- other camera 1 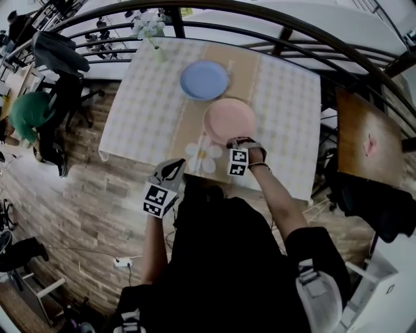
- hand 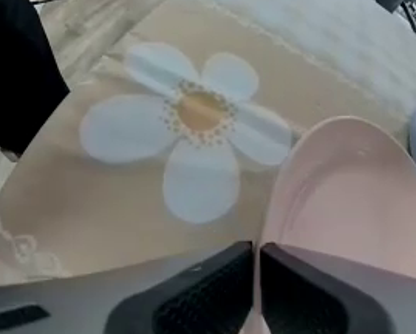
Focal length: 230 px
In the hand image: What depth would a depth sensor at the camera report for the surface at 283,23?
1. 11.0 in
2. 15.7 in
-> 1
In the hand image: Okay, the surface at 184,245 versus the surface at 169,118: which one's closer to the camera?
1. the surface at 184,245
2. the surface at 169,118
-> 1
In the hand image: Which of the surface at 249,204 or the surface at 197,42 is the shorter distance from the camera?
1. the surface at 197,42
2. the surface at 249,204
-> 2
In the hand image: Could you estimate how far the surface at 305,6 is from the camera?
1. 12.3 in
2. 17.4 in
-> 1
